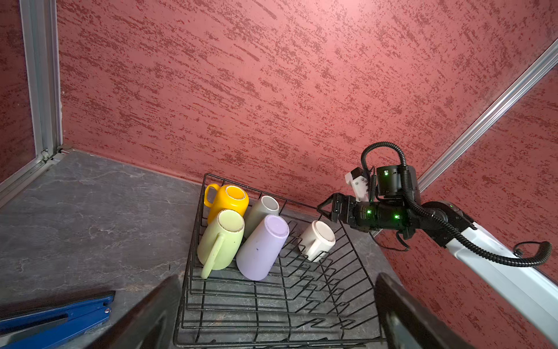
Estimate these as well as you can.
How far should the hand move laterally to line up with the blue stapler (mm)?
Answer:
300mm to the left
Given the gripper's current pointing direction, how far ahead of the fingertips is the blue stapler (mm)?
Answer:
around 85mm
